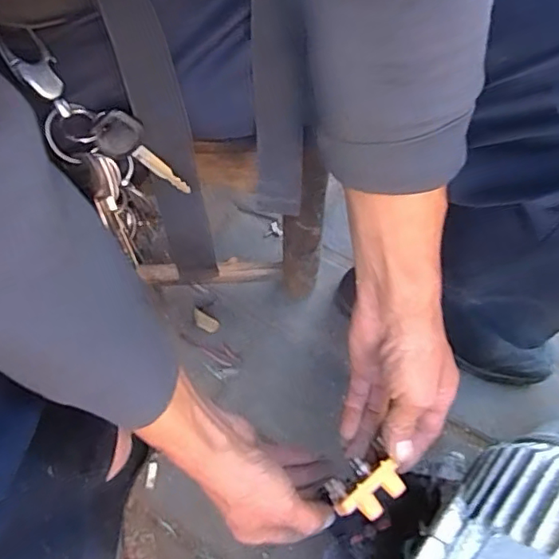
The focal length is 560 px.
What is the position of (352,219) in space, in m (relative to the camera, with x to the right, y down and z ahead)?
(0.048, -0.039, 0.365)

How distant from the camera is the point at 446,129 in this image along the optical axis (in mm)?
304

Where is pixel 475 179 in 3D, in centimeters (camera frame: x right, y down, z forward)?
(11.9, -6.1, 33.7)

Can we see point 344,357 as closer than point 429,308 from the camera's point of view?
No

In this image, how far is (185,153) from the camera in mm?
357

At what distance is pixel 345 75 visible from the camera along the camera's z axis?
0.961ft

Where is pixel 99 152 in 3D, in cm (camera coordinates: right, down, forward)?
(-10.8, -7.6, 33.1)

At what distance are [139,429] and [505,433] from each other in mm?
467

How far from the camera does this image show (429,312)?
37.7cm

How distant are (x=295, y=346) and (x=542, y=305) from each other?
301mm

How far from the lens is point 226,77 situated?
35.0 cm

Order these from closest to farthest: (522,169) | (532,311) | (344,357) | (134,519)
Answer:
(522,169)
(532,311)
(134,519)
(344,357)

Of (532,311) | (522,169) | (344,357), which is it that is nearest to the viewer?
(522,169)

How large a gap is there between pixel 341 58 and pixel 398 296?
0.160m

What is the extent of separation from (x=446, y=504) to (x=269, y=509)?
132 millimetres

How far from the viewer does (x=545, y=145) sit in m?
0.304

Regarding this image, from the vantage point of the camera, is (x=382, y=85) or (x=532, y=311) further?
(x=532, y=311)

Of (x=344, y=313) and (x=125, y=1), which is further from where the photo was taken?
(x=344, y=313)

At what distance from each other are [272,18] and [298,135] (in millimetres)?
78

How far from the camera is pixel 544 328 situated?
510 millimetres

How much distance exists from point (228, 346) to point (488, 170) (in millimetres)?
427

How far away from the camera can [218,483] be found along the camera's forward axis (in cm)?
39.6

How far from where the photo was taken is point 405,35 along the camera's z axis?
264 millimetres
